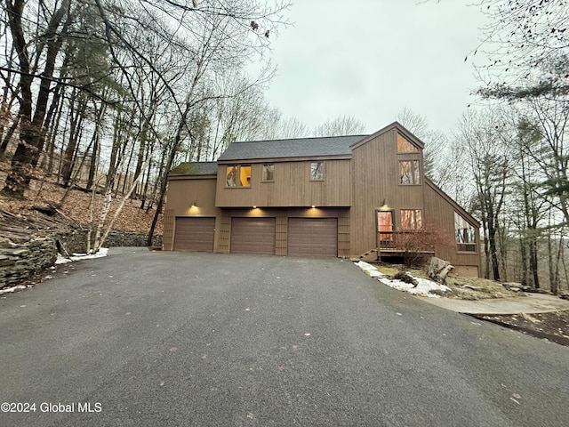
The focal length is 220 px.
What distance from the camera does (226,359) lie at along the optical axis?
90.7 inches

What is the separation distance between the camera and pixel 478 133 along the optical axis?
46.1 feet

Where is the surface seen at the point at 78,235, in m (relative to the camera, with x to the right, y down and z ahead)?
(-7.80, 0.82, 8.33)

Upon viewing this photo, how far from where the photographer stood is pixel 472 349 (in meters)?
2.75

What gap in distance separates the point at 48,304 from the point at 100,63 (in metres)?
4.17

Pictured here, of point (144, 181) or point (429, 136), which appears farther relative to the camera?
point (144, 181)

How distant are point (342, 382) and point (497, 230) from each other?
17.8m

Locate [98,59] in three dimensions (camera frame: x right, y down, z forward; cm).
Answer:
(-320, -265, 378)

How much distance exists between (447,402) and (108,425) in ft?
8.46

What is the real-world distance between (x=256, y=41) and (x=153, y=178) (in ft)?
71.0

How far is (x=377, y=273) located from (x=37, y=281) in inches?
326

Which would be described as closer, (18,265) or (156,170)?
(18,265)

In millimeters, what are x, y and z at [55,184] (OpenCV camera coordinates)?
(-13526, -1707, 12992)

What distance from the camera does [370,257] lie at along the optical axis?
1009 centimetres

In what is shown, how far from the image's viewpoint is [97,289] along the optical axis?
14.4ft

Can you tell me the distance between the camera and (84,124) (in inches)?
460

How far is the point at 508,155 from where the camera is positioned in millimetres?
12828

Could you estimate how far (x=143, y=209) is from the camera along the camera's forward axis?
714 inches

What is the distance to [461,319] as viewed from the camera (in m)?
3.62

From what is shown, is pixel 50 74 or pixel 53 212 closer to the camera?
pixel 50 74

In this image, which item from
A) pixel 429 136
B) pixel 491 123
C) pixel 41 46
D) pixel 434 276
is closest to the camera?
pixel 41 46

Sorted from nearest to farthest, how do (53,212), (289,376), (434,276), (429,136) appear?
(289,376), (434,276), (53,212), (429,136)

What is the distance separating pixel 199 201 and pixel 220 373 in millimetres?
11509
